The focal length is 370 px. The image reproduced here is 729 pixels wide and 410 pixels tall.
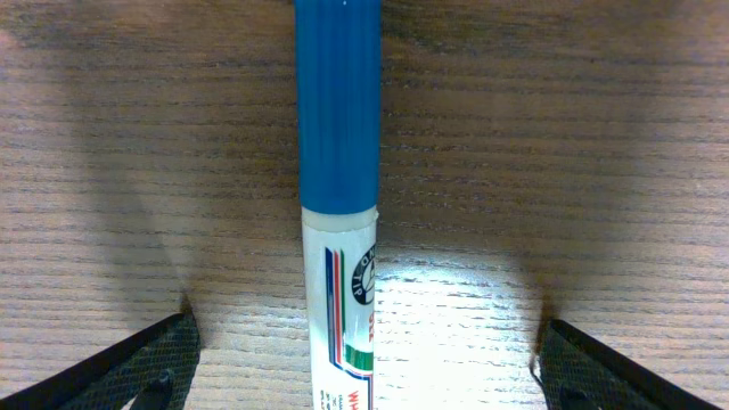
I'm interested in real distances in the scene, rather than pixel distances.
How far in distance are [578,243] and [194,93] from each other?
0.091 m

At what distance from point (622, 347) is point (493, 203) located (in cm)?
5.7

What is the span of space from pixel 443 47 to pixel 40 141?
0.289ft

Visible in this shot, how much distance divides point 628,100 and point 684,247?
0.040 metres

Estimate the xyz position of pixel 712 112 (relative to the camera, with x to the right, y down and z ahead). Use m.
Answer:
(0.071, -0.019, 0.075)

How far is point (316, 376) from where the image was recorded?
3.30 inches

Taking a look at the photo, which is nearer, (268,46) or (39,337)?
(268,46)

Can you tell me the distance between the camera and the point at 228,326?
96mm

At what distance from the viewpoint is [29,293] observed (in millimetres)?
94

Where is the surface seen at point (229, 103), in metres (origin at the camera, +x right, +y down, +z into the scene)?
(-0.028, -0.021, 0.076)

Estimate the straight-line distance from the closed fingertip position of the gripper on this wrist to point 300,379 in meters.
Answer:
0.025

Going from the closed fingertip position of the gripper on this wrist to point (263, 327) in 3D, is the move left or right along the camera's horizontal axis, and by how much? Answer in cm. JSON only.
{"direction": "left", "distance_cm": 2.6}

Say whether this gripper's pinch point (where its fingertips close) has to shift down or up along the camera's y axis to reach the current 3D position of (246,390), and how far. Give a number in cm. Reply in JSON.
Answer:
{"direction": "down", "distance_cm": 1.9}

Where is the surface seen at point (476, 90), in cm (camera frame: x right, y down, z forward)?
(2.2, -2.3, 7.4)

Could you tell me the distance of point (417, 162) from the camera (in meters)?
0.080

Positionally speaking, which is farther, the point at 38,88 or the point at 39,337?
the point at 39,337

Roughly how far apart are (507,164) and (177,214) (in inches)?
2.97

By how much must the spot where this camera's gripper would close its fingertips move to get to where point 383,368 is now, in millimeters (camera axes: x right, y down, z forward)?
(5, 11, 6)

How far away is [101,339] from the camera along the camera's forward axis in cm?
9.9

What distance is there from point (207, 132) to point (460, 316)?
7.4cm

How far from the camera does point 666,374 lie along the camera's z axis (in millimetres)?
100

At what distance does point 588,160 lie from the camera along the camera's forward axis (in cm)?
7.9

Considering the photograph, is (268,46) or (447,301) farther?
(447,301)

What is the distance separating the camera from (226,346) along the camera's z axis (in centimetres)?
9.9

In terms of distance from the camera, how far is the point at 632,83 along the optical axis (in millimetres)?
73
